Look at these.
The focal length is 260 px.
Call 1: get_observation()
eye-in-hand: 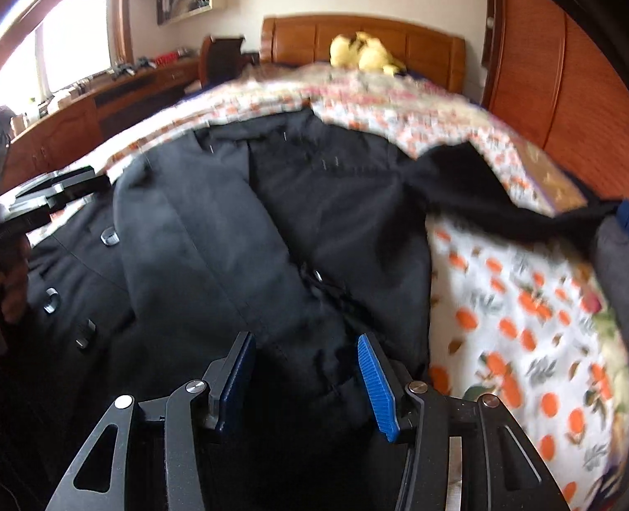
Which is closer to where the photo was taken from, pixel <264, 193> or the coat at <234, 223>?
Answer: Should be the coat at <234, 223>.
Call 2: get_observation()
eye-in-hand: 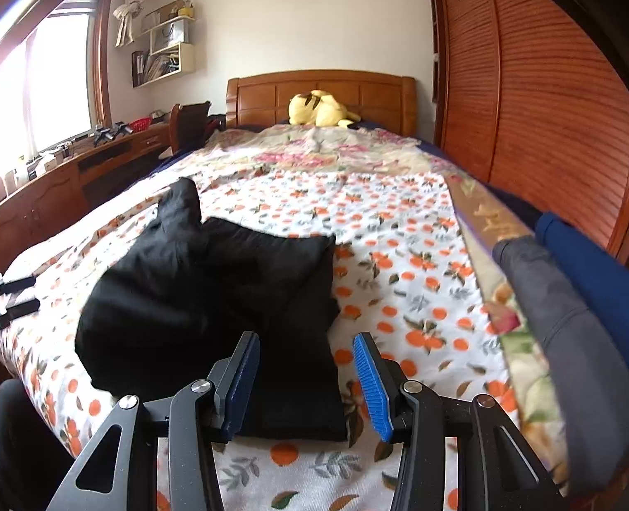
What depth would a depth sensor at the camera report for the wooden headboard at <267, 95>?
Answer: The camera is 164.2 cm from the wooden headboard at <267, 95>.
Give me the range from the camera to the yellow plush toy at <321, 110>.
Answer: Roughly 147.3 cm.
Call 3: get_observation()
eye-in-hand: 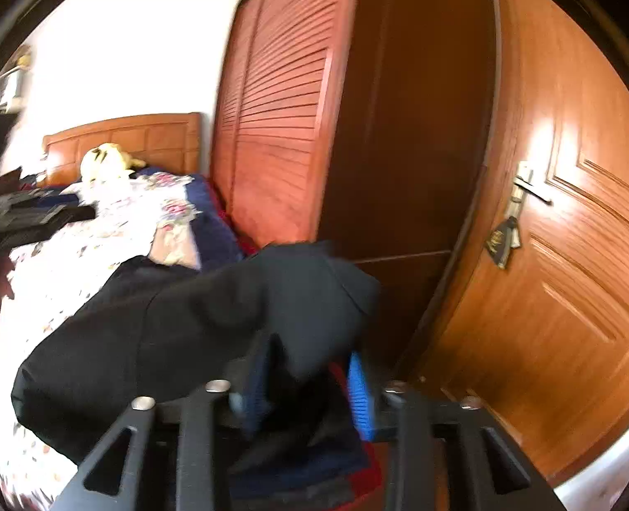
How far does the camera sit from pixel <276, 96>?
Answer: Approximately 57.1 cm.
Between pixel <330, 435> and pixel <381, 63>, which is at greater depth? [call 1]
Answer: I'd go with pixel <381, 63>.
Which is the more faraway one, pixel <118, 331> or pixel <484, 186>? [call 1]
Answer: The farther one is pixel <484, 186>.
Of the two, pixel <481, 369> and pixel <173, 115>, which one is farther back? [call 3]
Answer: Pixel <173, 115> sits farther back.
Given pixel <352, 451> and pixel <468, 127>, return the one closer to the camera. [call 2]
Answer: Closer: pixel <352, 451>
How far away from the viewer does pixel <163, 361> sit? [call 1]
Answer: Depth: 11.9 cm.
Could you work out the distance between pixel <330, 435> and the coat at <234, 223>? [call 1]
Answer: About 17.4 cm.
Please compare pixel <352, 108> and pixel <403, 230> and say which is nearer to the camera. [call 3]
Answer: Pixel <352, 108>.
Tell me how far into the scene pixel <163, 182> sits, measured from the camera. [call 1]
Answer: Estimated at 27.1 cm.
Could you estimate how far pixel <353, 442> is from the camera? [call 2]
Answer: 15.1 cm, roughly.
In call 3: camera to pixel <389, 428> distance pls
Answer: Pixel <389, 428> sits about 6.1 cm away.
